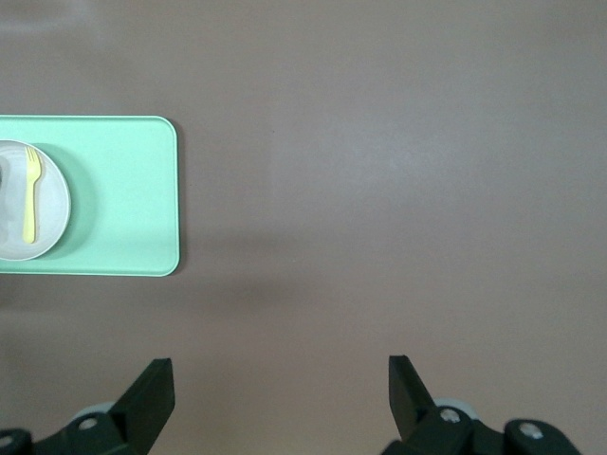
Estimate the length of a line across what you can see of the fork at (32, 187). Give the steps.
True size ≈ 16.1 cm
Opposite edges: (30, 243), (34, 148)
Size in the image = √((34 − 30)² + (243 − 148)²) = 95 px
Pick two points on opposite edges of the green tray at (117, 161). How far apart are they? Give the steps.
True size ≈ 26.7 cm
Opposite edges: (89, 117), (89, 274)
Size in the image = 274 − 117 = 157 px
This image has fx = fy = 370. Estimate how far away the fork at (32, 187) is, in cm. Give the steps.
Depth = focal length × true size / size in the image = 370 × 16.1 / 95 = 62.7 cm
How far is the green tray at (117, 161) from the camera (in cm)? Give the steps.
Depth = focal length × true size / size in the image = 370 × 26.7 / 157 = 62.9 cm
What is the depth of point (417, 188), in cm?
59.7
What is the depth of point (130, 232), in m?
0.622
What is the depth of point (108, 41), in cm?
59.0
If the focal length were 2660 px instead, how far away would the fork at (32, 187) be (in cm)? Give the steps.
Depth = focal length × true size / size in the image = 2660 × 16.1 / 95 = 450.8 cm
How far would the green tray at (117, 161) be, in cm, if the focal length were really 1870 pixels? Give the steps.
Depth = focal length × true size / size in the image = 1870 × 26.7 / 157 = 318.0 cm
